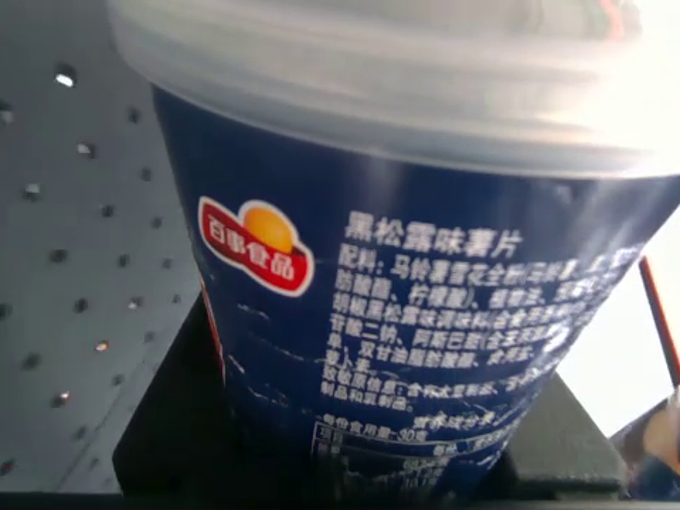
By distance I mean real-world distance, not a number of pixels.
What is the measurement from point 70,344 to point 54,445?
0.038 meters

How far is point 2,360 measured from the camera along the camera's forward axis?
0.121 meters

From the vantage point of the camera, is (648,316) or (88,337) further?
(648,316)

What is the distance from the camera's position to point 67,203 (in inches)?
5.18

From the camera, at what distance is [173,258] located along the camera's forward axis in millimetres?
206

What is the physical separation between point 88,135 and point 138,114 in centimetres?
2.4

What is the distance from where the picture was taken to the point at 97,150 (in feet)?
0.456

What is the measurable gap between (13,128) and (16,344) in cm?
6.1

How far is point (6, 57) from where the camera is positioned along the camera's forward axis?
103 mm

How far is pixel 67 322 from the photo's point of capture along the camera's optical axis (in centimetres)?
14.4

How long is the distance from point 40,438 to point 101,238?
70 mm

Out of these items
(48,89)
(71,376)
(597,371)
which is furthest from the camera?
(597,371)

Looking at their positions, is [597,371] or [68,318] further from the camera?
[597,371]

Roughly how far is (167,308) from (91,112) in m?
0.105

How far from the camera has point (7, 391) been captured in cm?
12.6

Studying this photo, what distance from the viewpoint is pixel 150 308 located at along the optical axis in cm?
19.7

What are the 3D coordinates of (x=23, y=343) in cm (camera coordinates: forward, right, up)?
(12.7, -9.3, -2.6)

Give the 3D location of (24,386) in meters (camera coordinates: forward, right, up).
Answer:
(0.132, -0.096, -0.040)

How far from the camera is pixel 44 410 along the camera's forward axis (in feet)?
0.471

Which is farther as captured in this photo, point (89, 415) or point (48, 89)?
point (89, 415)

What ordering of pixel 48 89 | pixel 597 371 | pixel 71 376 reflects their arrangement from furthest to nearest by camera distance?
1. pixel 597 371
2. pixel 71 376
3. pixel 48 89

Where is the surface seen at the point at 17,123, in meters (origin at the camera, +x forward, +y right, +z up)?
(0.109, -0.081, 0.033)

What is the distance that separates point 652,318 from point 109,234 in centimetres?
39.4
